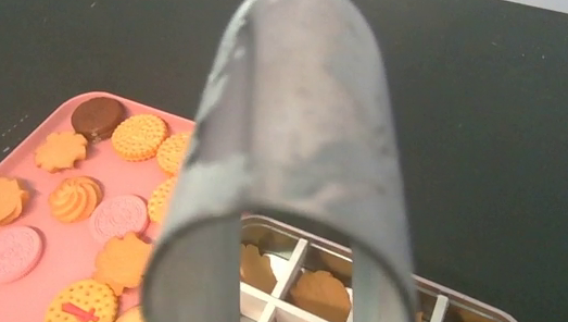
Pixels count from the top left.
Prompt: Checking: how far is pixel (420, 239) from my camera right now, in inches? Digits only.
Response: 13.5

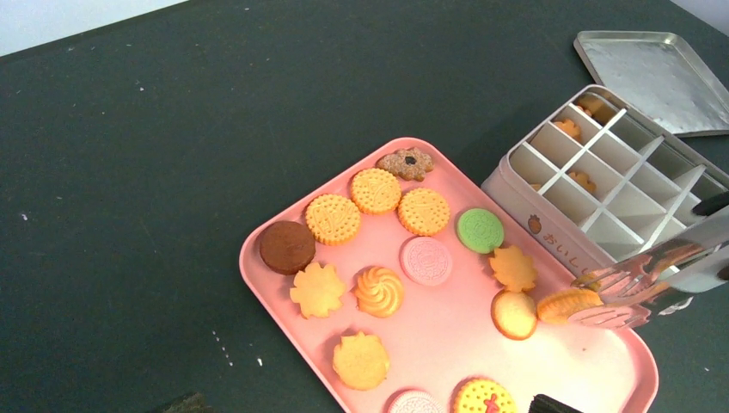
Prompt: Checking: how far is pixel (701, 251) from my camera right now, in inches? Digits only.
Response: 7.4

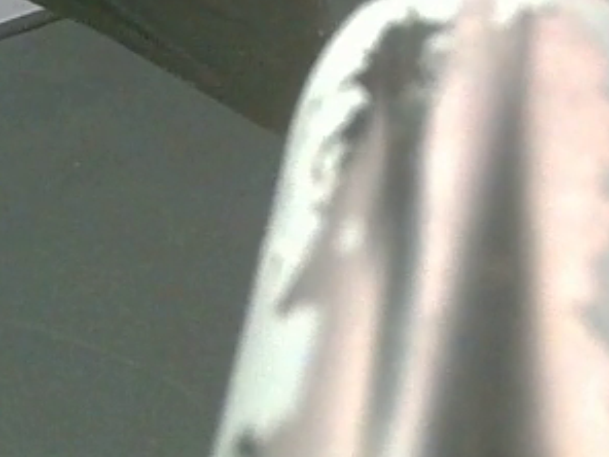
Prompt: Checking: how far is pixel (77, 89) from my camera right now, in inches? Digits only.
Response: 15.3

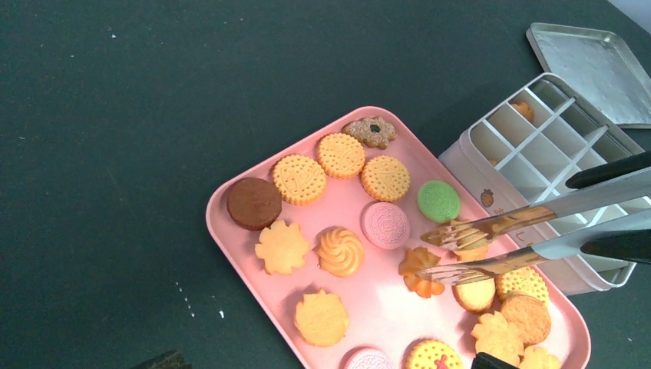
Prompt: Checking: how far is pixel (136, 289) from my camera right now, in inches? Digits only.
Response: 9.5

